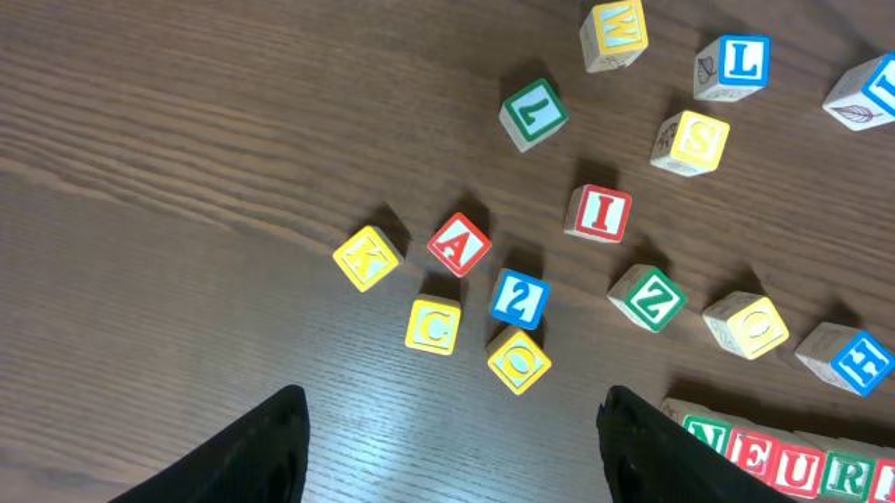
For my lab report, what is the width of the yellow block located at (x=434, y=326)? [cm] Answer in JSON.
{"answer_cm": 2.9}
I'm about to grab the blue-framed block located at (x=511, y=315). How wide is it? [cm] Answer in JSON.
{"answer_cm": 3.1}
